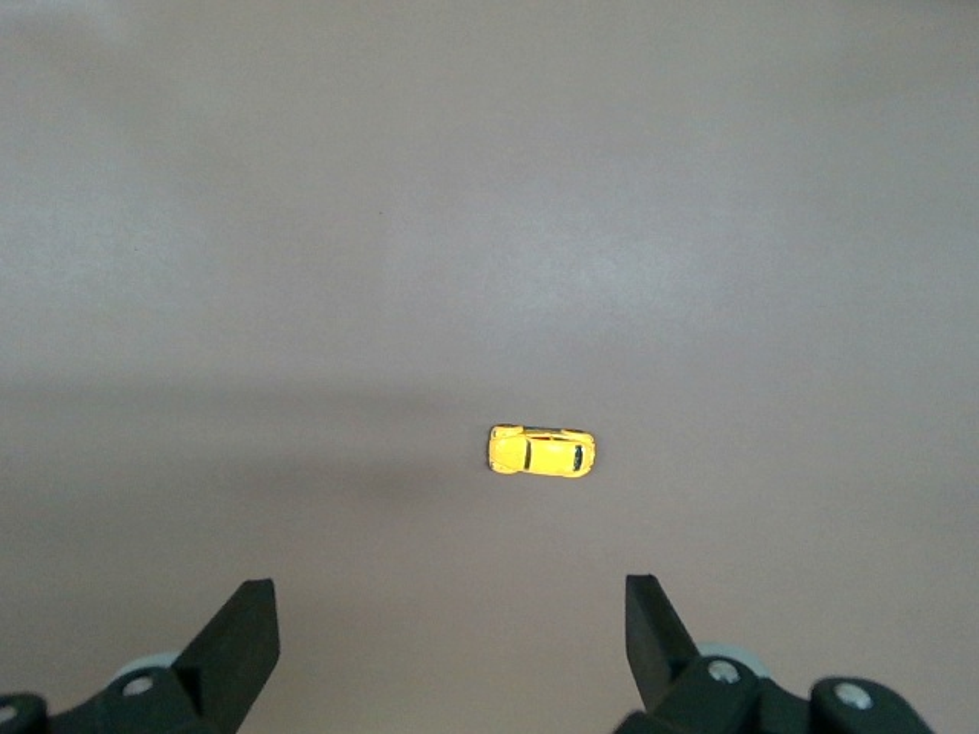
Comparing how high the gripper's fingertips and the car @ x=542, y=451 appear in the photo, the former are lower.
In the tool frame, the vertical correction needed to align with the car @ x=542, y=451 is 7 cm down.
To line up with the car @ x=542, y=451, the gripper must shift right.
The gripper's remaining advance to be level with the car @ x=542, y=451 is 41 cm.
